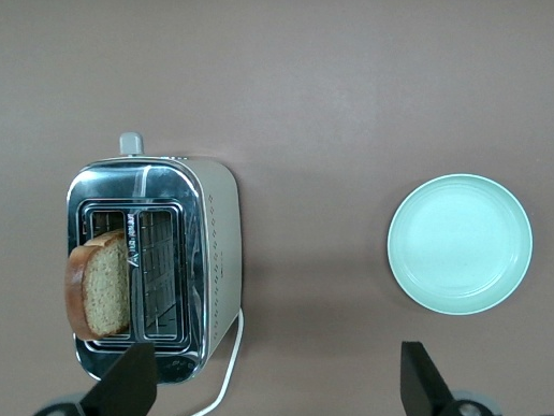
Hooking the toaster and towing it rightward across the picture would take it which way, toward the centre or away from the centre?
toward the centre

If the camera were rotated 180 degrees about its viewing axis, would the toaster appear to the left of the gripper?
no

